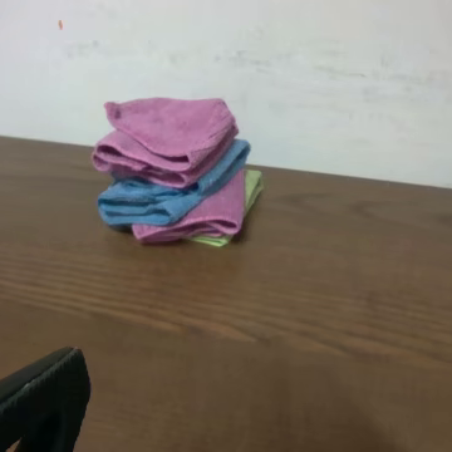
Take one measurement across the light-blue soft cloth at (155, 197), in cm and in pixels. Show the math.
True span ~ 15.8 cm
Edge pixels: (101, 216), (239, 170)
Span in pixels = sqrt((239 - 101)**2 + (216 - 170)**2) = 145 px
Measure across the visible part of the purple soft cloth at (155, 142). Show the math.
True span ~ 13.3 cm
Edge pixels: (100, 141), (230, 144)
Span in pixels = sqrt((230 - 100)**2 + (144 - 141)**2) = 130 px
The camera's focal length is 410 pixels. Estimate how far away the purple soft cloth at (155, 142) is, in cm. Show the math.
Depth = focal length * true span / span in pixels = 410 * 13.3 / 130 = 41.9 cm
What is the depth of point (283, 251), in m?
0.436
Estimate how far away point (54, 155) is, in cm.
62.2
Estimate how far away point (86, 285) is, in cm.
37.0
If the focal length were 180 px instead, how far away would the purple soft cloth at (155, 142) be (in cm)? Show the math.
Depth = focal length * true span / span in pixels = 180 * 13.3 / 130 = 18.4 cm
